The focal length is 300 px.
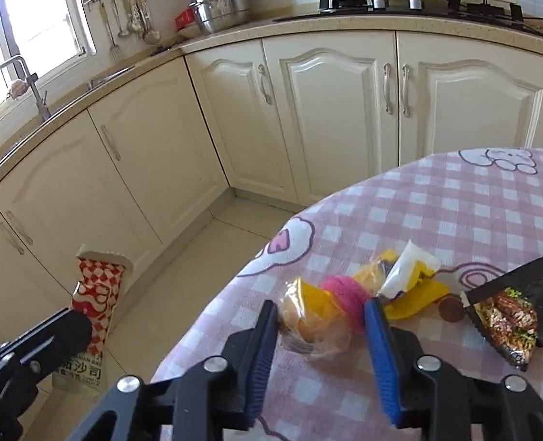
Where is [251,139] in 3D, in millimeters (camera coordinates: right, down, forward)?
(-82, -311, 1117)

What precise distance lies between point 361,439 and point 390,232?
0.411ft

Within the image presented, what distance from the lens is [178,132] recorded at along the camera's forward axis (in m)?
1.118

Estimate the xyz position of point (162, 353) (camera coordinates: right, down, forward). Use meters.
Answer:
(-0.406, 0.465, 0.943)

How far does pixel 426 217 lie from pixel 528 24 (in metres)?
1.043

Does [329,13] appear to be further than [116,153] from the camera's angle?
No

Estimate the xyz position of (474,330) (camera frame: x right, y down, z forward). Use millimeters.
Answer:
(100, 55, 116)

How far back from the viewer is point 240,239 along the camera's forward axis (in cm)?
126.7

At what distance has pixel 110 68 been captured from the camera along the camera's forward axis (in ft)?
4.106

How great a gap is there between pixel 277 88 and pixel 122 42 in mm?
1065

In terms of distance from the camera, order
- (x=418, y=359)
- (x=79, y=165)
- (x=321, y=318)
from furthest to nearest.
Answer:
(x=79, y=165) → (x=321, y=318) → (x=418, y=359)

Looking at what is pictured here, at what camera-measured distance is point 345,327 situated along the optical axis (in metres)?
0.116

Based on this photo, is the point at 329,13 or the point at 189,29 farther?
the point at 189,29

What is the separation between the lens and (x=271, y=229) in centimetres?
126.5

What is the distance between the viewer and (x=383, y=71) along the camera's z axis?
2.064ft

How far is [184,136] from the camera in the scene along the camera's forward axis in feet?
3.766

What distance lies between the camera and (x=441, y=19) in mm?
449

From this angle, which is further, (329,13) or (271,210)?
(271,210)

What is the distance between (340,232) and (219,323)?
95 mm

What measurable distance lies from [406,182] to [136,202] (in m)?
1.052

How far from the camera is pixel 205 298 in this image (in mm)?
1082

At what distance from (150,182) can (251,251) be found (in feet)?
1.602

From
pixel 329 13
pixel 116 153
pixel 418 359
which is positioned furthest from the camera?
pixel 116 153
